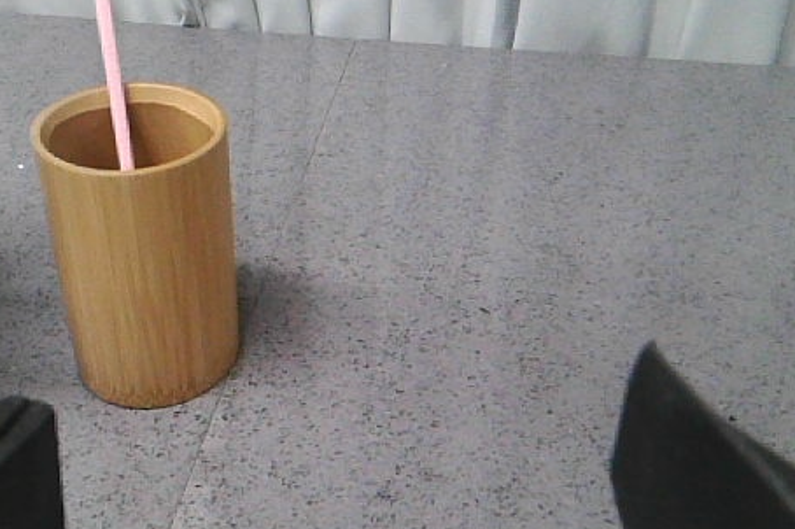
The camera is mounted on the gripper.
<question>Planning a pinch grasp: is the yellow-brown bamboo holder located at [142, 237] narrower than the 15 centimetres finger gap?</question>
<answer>Yes.</answer>
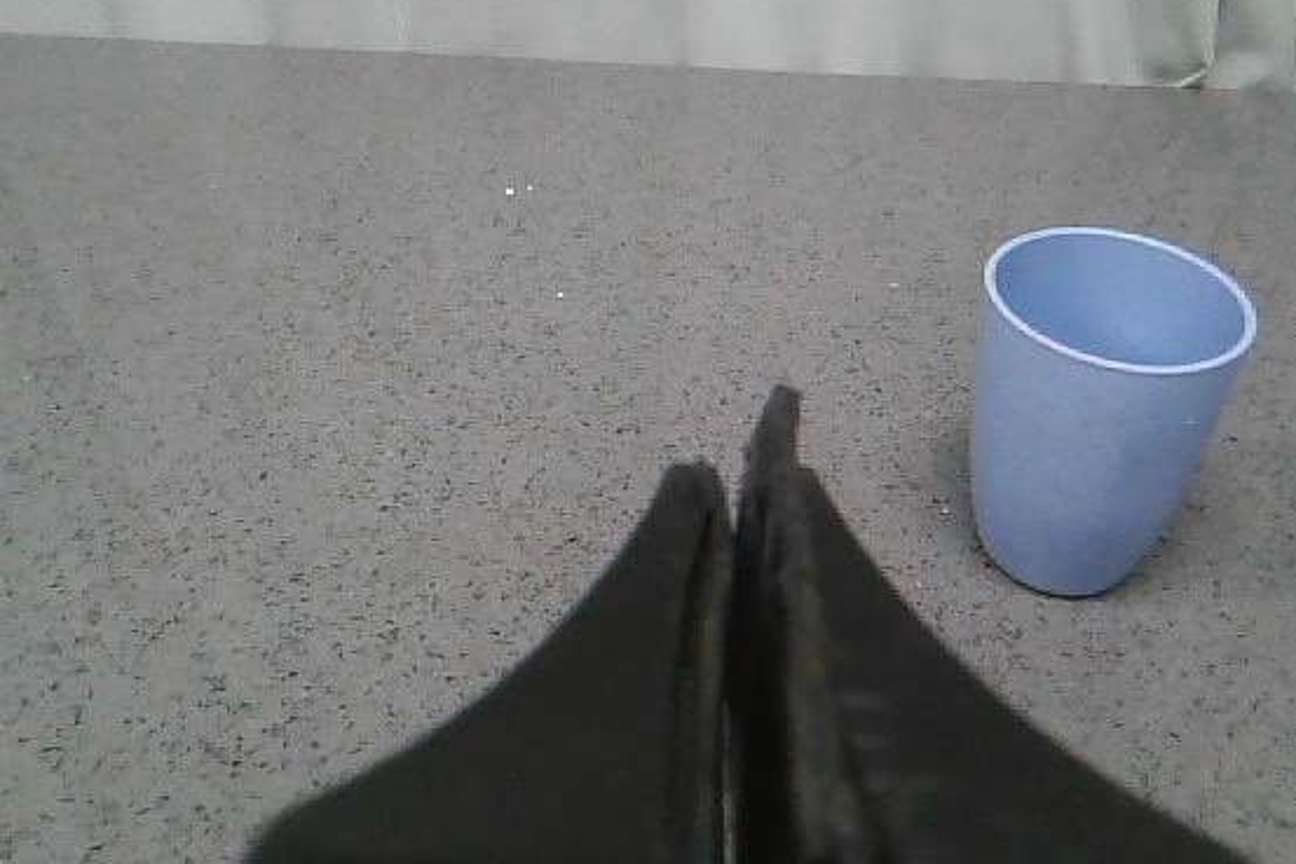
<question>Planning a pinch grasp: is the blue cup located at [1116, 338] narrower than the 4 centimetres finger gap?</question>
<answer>No.</answer>
